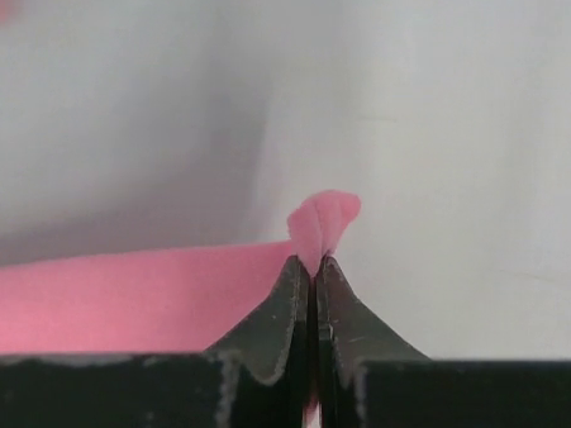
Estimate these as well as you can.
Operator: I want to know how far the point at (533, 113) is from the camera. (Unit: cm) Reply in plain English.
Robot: The range from the camera to the point at (533, 113) is 22.0 centimetres.
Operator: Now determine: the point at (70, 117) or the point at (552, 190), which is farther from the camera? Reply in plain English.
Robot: Looking at the point at (70, 117) and the point at (552, 190), the one further back is the point at (552, 190).
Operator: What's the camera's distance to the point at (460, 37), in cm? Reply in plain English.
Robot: The point at (460, 37) sits 21.1 centimetres from the camera.
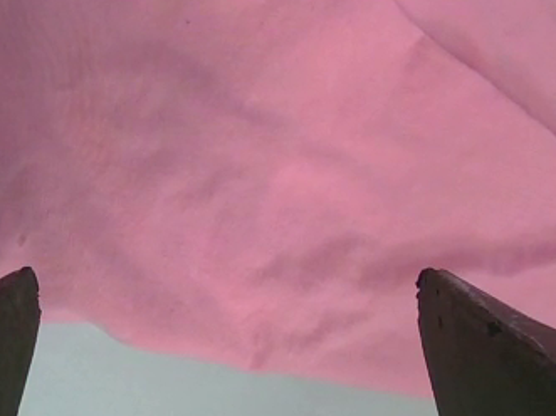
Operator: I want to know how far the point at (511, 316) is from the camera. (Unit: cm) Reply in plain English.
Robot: The range from the camera to the point at (511, 316) is 11.5 centimetres.
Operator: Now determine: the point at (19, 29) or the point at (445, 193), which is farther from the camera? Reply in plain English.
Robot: Looking at the point at (19, 29) and the point at (445, 193), the one further back is the point at (445, 193).
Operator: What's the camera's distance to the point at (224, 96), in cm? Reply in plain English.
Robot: The point at (224, 96) sits 18.6 centimetres from the camera.
